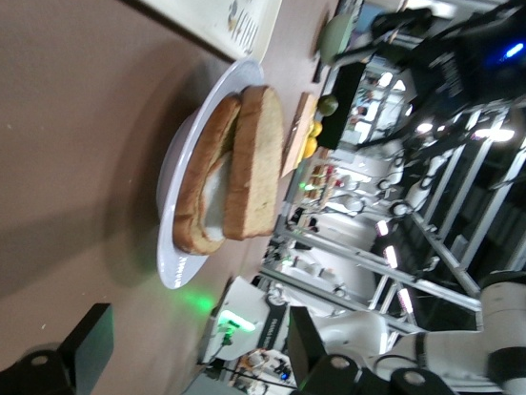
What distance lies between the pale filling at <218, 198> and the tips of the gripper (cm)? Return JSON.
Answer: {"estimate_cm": 18.4}
